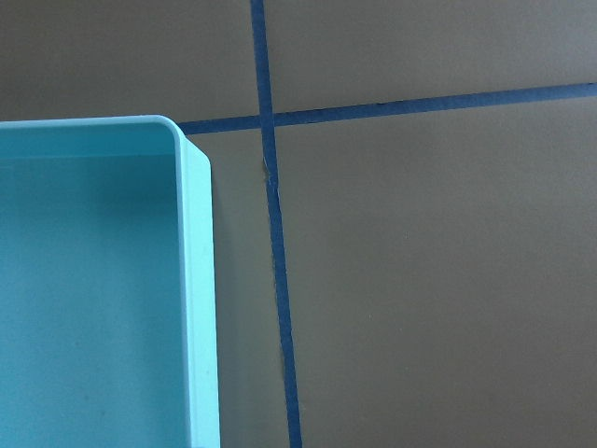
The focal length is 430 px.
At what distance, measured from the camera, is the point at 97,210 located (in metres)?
0.348

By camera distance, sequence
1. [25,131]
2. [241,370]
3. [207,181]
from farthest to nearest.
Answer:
[241,370], [207,181], [25,131]

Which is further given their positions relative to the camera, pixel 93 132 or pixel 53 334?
pixel 53 334

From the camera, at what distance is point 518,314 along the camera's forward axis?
1.123ft

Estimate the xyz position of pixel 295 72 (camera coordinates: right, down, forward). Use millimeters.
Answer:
(-3, -118, 339)

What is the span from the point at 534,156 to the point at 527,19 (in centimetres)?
10.5

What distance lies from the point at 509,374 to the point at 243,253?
0.768 ft

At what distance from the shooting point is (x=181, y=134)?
24.2 cm

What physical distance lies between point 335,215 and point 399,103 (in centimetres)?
10.1

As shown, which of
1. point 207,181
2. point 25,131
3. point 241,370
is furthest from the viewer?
point 241,370

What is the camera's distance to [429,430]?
0.350m

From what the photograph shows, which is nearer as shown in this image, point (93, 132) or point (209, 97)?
point (93, 132)

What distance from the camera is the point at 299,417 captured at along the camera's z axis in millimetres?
353

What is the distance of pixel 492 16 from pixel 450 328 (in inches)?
9.65

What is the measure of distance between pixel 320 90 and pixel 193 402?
9.47 inches

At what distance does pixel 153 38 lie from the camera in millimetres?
342

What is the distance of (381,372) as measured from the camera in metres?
0.349

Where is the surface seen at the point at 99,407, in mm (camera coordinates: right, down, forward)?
(-165, 152, 355)

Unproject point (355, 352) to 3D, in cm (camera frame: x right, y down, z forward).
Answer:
(4.5, 10.5, 34.9)

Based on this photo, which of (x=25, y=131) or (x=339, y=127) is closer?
(x=25, y=131)

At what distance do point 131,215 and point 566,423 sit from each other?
38.8 centimetres

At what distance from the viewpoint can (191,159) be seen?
274 mm

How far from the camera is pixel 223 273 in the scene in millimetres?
349
